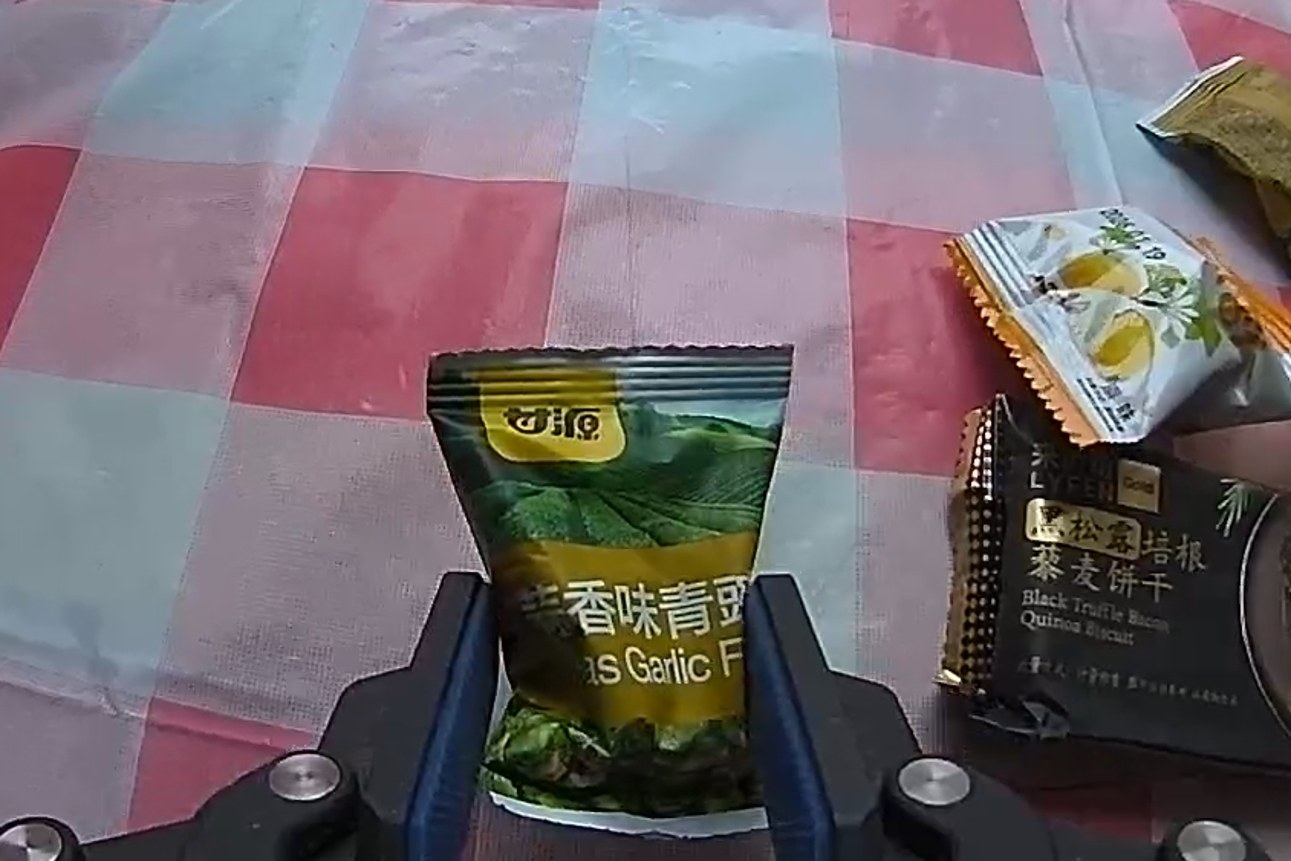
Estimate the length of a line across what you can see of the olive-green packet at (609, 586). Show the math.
Physical size ≈ 6.3 cm
Edges: (609, 349), (609, 828)
Size in the image = 828 - 349 = 479 px
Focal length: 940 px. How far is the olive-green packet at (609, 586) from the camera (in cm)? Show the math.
Distance = focal length · physical size / size in the image = 940 · 6.3 / 479 = 12.4 cm
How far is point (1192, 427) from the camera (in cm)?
14.9
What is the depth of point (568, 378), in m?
0.124
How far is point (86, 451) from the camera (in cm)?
15.6
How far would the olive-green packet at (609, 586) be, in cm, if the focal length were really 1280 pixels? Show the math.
Distance = focal length · physical size / size in the image = 1280 · 6.3 / 479 = 16.8 cm
